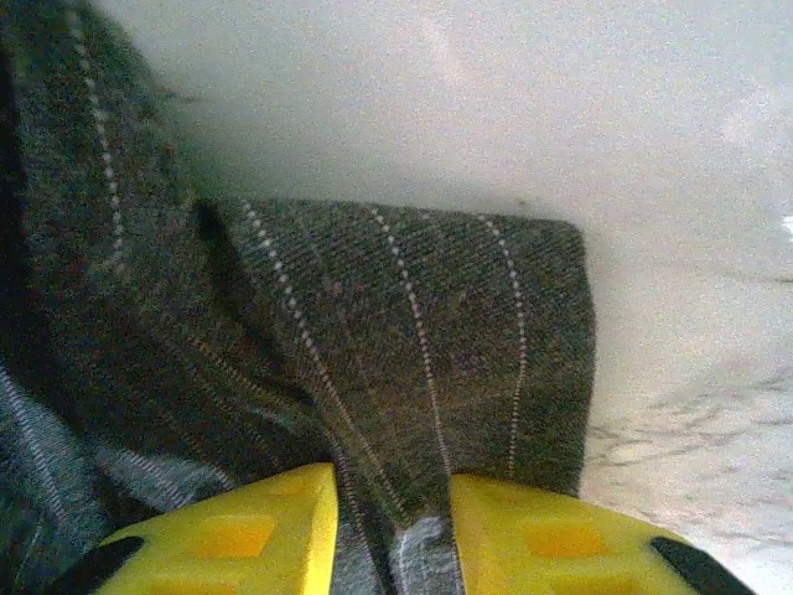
Looking through the wrist camera, the vertical separation between the gripper's forward line and the cloth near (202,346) is 1.4 inches up.
Measured left/right from the fingertips, the cloth sits 1.1 inches left.
